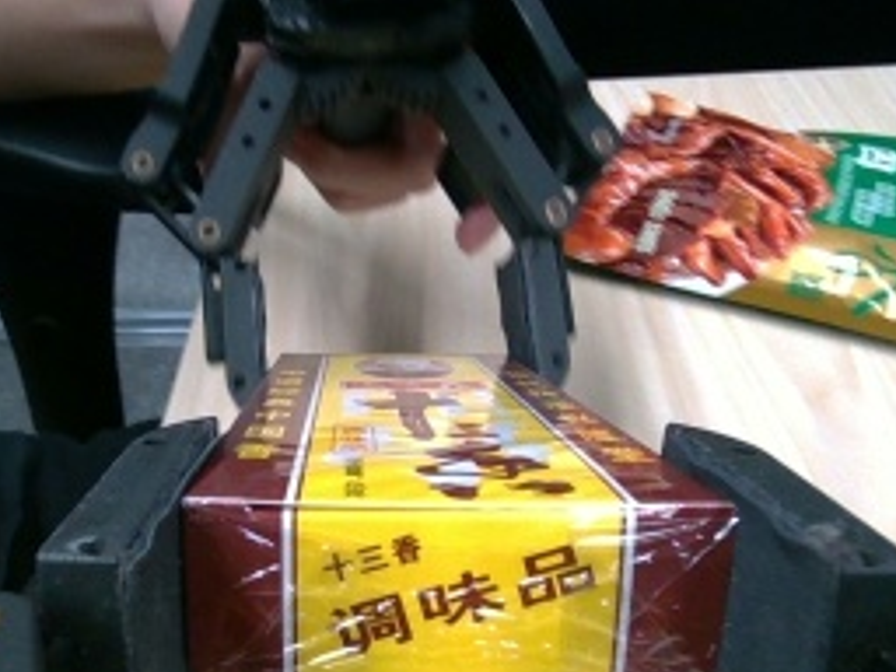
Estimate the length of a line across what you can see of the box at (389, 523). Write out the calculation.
True span: about 5.5 cm
Edges: (187, 525), (733, 521)
Span in the image = sqrt((733 - 187)^2 + (525 - 521)^2) = 546 px
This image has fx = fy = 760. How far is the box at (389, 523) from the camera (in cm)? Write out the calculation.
Distance from the camera = focal length * true span / span in the image = 760 * 5.5 / 546 = 7.7 cm
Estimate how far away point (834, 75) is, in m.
0.439
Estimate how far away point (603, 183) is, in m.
0.367
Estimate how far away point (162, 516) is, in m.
0.071
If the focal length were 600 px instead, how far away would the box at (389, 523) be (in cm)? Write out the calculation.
Distance from the camera = focal length * true span / span in the image = 600 * 5.5 / 546 = 6.0 cm
